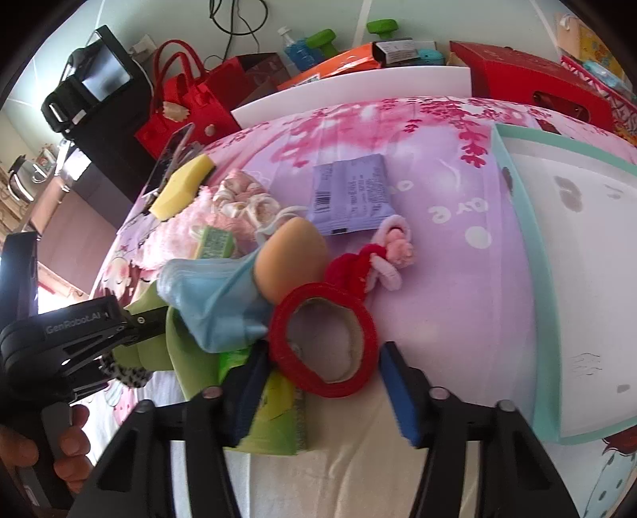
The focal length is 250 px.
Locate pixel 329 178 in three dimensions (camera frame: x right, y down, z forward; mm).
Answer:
(5, -78, 174)

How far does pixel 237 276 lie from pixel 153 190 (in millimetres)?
367

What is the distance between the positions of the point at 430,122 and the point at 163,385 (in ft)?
1.192

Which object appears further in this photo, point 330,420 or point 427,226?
point 427,226

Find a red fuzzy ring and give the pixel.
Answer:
[315,291]

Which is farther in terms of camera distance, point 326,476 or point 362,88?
point 362,88

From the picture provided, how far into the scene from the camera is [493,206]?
0.461 ft

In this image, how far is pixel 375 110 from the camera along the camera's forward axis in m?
0.248

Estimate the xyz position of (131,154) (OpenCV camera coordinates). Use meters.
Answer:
(-0.514, -0.343, 0.442)

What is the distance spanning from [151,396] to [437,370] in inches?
8.87

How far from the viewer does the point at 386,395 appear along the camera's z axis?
0.113 metres

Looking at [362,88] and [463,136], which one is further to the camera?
[362,88]

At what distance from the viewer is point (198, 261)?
0.404ft

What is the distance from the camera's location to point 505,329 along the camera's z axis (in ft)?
0.344

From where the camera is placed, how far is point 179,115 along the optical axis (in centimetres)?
37.2

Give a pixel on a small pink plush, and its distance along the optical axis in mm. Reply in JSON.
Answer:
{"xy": [395, 246], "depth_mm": 127}

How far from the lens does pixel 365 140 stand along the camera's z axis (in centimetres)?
21.9

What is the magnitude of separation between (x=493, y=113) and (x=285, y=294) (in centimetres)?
30.9

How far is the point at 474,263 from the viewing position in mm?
129
